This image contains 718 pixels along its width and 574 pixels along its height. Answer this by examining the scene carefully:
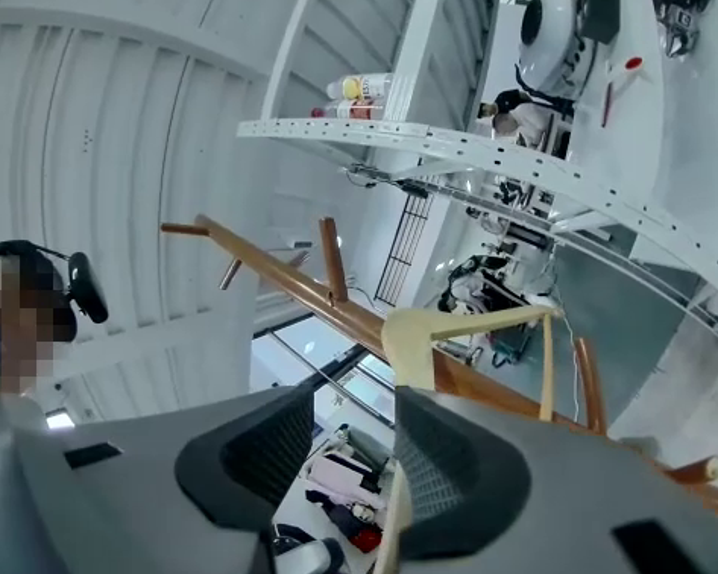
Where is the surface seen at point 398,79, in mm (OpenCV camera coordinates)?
(78, -386, 332)

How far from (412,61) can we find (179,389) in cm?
254.4

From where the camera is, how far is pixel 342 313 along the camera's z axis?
0.764 ft

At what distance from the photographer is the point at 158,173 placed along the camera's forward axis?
0.967m

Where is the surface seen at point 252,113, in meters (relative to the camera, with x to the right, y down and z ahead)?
(-0.730, -1.187, 1.235)

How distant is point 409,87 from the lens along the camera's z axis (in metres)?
0.327

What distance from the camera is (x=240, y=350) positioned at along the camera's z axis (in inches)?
78.40

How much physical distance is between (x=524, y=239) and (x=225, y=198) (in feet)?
11.852

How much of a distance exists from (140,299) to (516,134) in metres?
3.228

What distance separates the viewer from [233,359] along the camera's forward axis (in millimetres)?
1986

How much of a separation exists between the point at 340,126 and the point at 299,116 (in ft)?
1.076

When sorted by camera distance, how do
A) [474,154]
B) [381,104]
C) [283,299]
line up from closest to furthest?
[474,154], [381,104], [283,299]

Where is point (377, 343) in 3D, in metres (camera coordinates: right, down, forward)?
(0.017, 0.053, 0.209)

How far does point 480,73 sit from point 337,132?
2.549ft

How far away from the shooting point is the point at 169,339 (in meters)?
1.411

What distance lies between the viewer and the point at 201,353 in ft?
5.631

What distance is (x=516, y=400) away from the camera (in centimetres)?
16.0

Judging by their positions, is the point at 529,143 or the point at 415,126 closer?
the point at 415,126

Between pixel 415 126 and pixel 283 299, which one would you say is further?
pixel 283 299

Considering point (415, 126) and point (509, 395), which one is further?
point (415, 126)

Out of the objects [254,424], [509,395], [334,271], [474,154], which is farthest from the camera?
[474,154]

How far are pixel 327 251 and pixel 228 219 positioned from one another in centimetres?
161.7

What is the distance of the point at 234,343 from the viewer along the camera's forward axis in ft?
6.273
